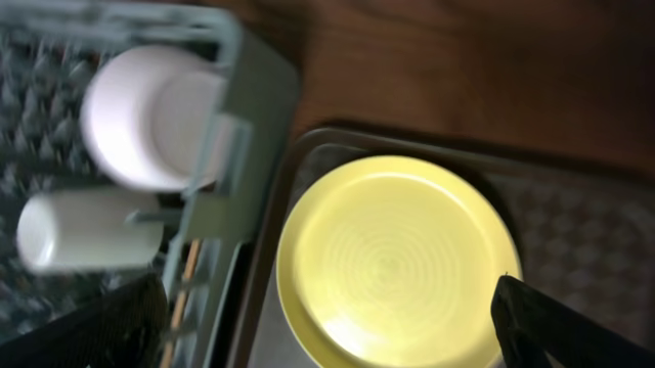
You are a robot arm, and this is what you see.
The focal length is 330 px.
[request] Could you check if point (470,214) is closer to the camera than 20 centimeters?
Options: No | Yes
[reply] No
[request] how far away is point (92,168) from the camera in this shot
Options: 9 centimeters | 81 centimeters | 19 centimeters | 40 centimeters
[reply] 40 centimeters
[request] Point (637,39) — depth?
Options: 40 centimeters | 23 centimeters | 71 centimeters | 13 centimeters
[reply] 23 centimeters
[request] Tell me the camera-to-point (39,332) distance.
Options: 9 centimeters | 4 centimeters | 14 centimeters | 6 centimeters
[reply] 6 centimeters
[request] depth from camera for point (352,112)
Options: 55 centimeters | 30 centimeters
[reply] 30 centimeters
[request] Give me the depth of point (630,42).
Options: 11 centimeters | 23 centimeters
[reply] 23 centimeters
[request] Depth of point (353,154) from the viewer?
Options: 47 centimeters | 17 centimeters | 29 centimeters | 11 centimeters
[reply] 29 centimeters
